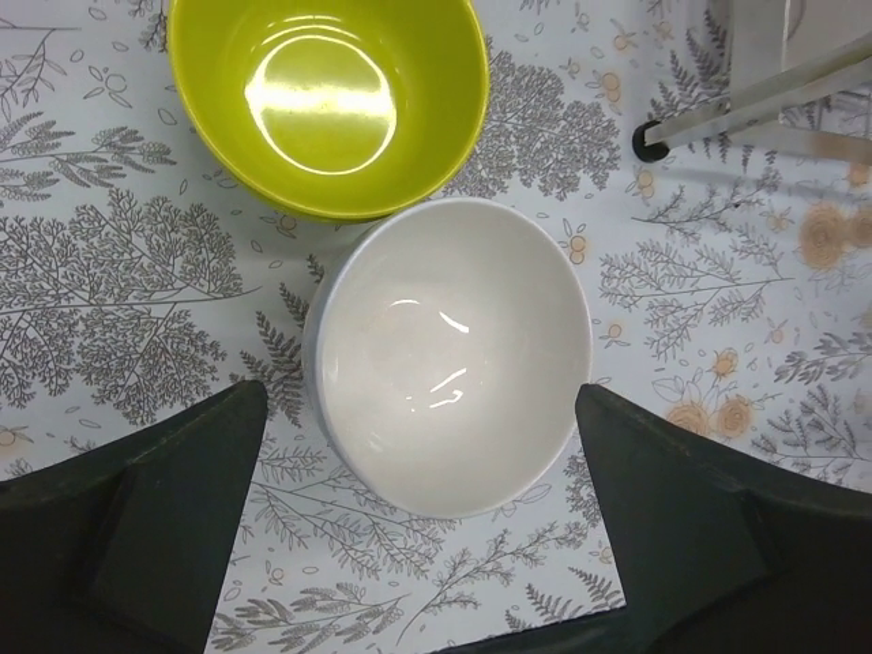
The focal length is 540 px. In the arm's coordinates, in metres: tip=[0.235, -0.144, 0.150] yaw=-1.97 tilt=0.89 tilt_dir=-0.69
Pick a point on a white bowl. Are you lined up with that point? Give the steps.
White bowl: at (450, 354)
Spot straight below the gripper: (337, 358)
Gap right in the picture ≈ 0.044 m
Gap up in the picture ≈ 0.004 m
Picture right, in the arm's axes = (cos(yaw), sin(yaw)) = (cos(-1.97), sin(-1.97)) = (-0.389, -0.921)
Picture up, in the arm's axes = (-sin(yaw), cos(yaw)) = (0.921, -0.389)
Move = gap right × picture right + gap up × picture up = 0.044 × (-0.389, -0.921) + 0.004 × (0.921, -0.389) = (-0.013, -0.042) m
New position = tip + move = (0.235, -0.144) + (-0.013, -0.042) = (0.222, -0.186) m
Distance to move = √((-0.013)² + (-0.042)²) = 0.044 m
Lined up (within 0.02 m)? 0.044 ≥ 0.02, so no
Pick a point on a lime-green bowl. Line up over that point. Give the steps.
Lime-green bowl: at (329, 96)
Spot straight below the gripper: (337, 358)
Gap right in the picture ≈ -0.011 m
Gap up in the picture ≈ 0.116 m
Picture right, in the arm's axes = (cos(yaw), sin(yaw)) = (cos(-1.97), sin(-1.97)) = (-0.389, -0.921)
Picture up, in the arm's axes = (-sin(yaw), cos(yaw)) = (0.921, -0.389)
Move = gap right × picture right + gap up × picture up = -0.011 × (-0.389, -0.921) + 0.116 × (0.921, -0.389) = (0.111, -0.035) m
New position = tip + move = (0.235, -0.144) + (0.111, -0.035) = (0.346, -0.179) m
Distance to move = √(0.111² + (-0.035)²) = 0.116 m
Lined up to begin with (within 0.02 m)? 0.116 ≥ 0.02, so no
